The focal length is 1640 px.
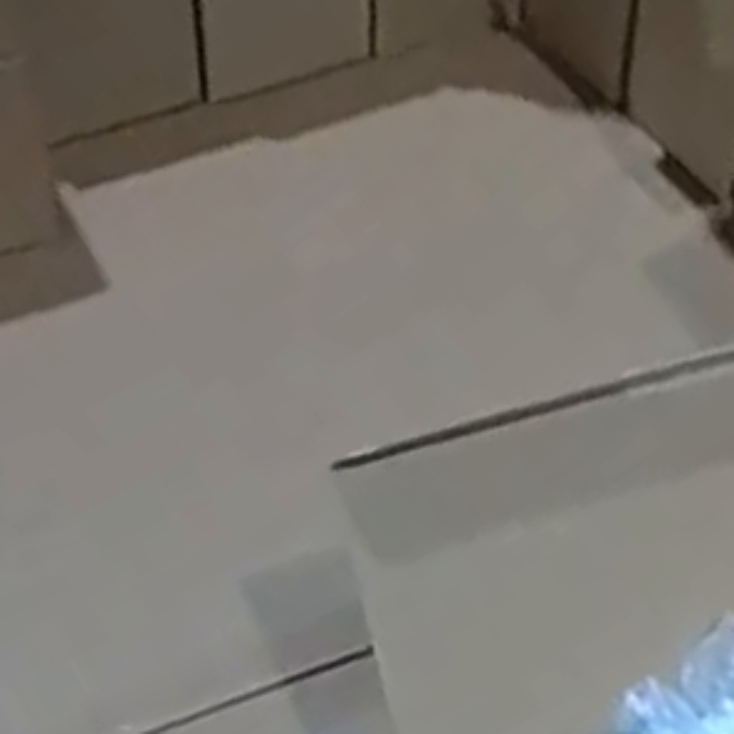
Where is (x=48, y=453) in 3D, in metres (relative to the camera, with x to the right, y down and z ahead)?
(-0.124, 0.034, 0.631)

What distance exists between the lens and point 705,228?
76.9cm

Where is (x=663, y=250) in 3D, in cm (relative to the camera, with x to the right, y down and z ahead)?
(13.0, -5.1, 75.0)

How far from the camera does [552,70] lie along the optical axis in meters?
0.866

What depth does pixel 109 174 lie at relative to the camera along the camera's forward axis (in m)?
0.827

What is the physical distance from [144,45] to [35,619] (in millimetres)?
317

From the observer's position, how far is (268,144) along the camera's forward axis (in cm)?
81.6

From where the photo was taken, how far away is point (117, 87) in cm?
79.6

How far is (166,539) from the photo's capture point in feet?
2.013

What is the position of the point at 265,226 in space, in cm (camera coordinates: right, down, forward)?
(-5.0, -6.9, 80.6)

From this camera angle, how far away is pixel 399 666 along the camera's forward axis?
444 mm

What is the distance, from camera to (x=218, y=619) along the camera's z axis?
59.1 centimetres

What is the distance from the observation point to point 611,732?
450 mm
